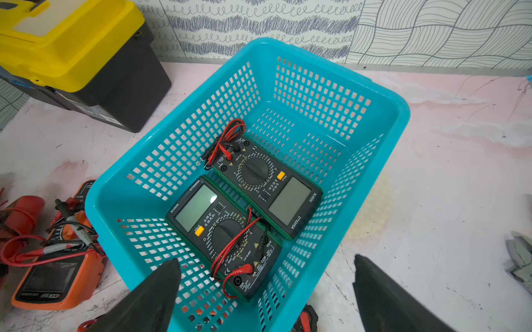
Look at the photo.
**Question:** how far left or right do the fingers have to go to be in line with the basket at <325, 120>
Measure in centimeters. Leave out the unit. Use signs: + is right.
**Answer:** 10.8

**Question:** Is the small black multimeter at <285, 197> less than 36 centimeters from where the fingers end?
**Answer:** yes

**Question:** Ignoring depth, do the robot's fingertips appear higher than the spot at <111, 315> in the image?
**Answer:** yes

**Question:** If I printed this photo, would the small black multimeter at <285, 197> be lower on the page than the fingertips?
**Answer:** no

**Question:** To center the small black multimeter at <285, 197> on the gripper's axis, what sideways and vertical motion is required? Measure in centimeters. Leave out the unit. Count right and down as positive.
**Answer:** [3.1, 8.1]

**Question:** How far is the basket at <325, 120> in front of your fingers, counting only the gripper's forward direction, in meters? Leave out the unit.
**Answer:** 0.266

